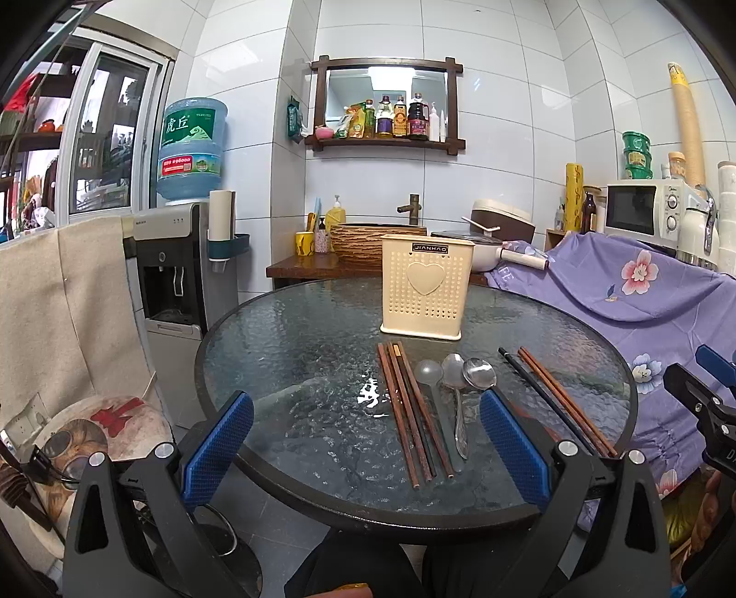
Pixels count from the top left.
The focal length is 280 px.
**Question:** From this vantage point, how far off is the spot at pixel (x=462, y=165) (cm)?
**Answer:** 122 centimeters

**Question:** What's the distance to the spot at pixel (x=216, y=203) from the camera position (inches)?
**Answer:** 30 inches

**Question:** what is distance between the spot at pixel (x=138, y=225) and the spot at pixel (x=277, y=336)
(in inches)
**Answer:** 32 inches

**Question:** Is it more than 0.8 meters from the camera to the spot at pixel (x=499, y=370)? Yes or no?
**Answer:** no

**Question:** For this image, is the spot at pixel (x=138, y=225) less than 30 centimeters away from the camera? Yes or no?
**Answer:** no

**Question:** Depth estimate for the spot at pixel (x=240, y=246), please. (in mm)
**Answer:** 902 millimeters

